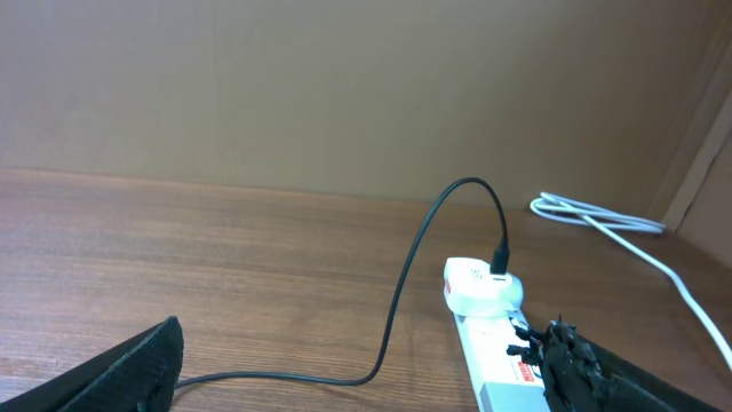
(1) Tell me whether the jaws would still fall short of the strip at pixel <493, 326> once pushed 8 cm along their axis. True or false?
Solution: True.
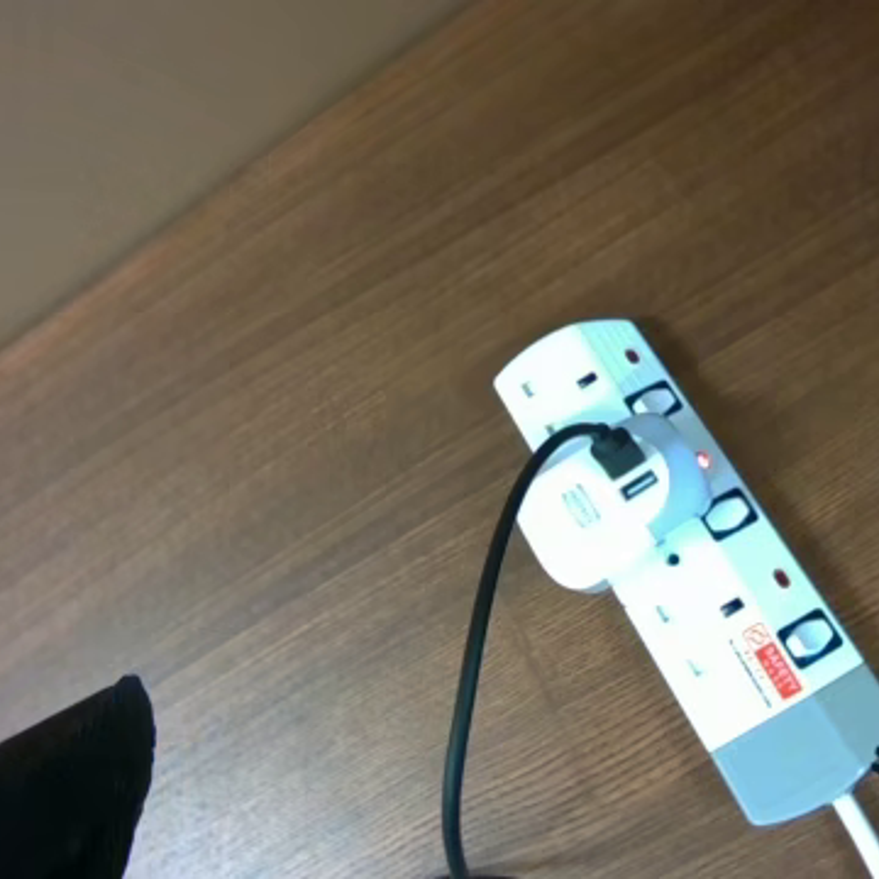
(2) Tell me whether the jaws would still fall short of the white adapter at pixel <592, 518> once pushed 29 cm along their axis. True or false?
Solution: False.
